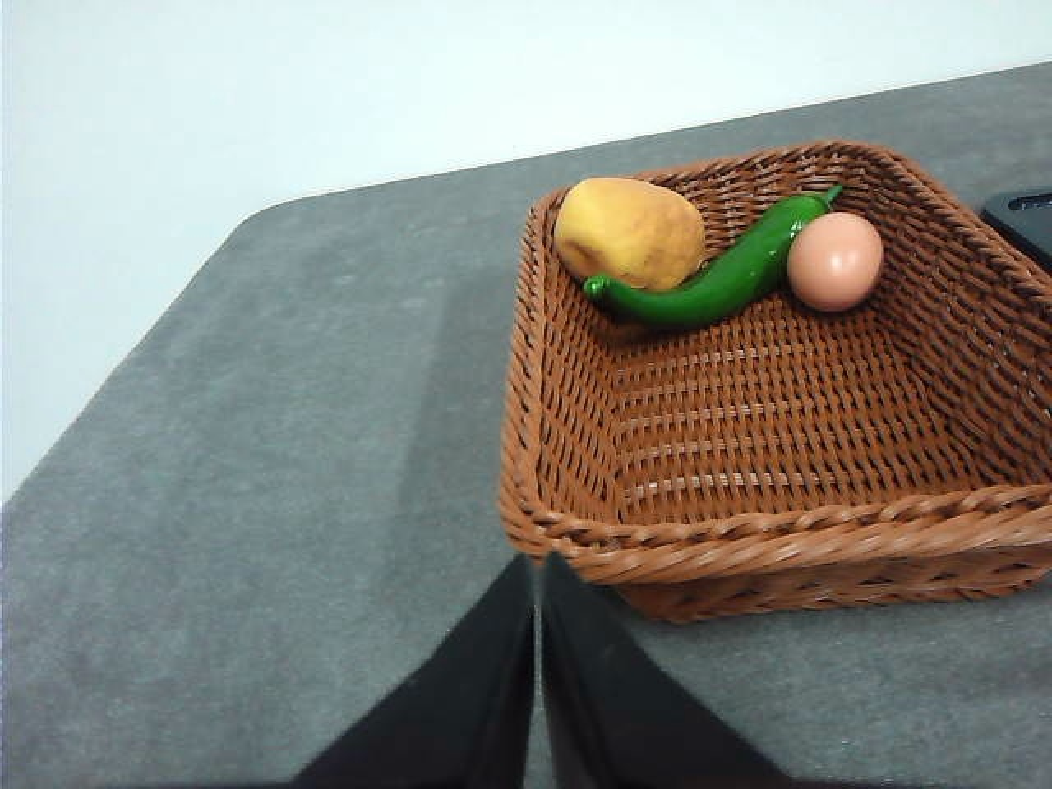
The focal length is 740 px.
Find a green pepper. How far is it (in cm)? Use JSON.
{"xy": [724, 280], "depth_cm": 36.8}
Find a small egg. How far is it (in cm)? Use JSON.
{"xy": [834, 258], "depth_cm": 34.6}
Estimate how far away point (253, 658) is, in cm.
26.6
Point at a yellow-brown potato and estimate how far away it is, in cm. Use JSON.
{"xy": [630, 230], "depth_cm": 34.5}
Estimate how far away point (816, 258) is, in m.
0.351
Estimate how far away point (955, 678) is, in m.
0.217
